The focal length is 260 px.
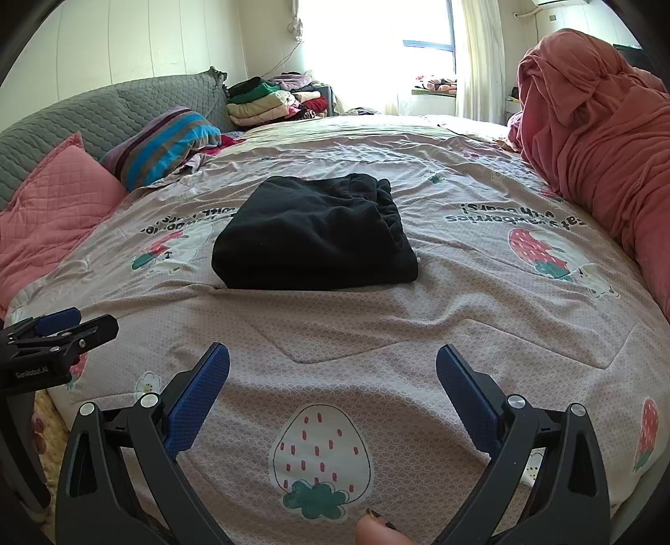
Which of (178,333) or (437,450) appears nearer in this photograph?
(437,450)

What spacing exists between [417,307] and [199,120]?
1223 millimetres

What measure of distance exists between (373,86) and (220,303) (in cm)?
292.2

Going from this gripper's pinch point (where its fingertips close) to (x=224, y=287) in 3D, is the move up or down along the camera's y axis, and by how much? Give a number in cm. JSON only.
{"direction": "up", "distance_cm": 2.3}

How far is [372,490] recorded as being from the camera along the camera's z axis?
10.4 centimetres

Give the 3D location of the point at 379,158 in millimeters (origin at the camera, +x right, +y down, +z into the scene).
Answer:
(115, -287, 581)

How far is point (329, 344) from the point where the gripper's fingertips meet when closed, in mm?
61

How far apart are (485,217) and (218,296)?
1.209ft

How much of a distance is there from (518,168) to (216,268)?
0.738 metres

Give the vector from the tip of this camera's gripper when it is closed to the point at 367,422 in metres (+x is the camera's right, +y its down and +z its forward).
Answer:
(0.020, 0.051, 0.005)

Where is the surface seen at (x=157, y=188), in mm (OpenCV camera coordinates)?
(-579, -288, 669)

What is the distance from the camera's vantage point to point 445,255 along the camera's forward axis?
0.261 m

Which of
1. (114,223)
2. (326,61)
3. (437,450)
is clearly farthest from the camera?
(326,61)

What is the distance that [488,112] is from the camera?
2024 millimetres

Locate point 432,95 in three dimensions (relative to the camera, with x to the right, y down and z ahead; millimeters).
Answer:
(1080, -1949, 2129)

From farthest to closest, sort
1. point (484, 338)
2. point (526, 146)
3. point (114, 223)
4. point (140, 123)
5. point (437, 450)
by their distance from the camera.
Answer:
point (140, 123) → point (114, 223) → point (526, 146) → point (484, 338) → point (437, 450)

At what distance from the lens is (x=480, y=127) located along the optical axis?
3.498 ft

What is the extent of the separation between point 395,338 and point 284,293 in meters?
0.108

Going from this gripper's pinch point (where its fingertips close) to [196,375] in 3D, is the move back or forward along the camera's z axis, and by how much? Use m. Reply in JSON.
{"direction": "back", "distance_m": 0.047}

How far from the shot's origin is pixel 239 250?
22.6 centimetres

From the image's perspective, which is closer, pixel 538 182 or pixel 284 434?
pixel 284 434

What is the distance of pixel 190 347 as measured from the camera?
195mm

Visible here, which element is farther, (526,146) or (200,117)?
(200,117)

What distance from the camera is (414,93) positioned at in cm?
215.6

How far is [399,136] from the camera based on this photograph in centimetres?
69.9

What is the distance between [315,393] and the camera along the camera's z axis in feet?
0.483

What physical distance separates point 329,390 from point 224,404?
77mm
